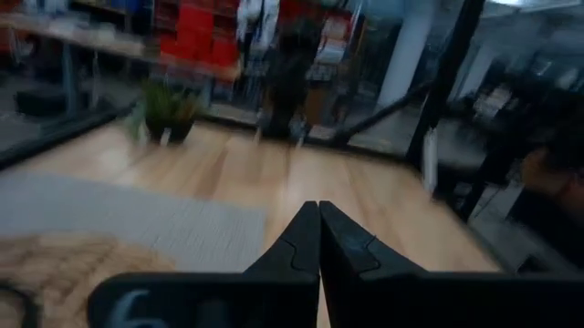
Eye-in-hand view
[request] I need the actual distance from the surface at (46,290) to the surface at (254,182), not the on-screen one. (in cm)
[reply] 31 cm
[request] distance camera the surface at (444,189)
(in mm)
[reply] 800 mm
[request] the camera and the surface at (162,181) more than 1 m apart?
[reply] no
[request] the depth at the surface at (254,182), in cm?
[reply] 51 cm
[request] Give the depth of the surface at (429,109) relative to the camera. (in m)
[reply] 0.73 m
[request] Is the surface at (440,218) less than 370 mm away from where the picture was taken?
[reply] no
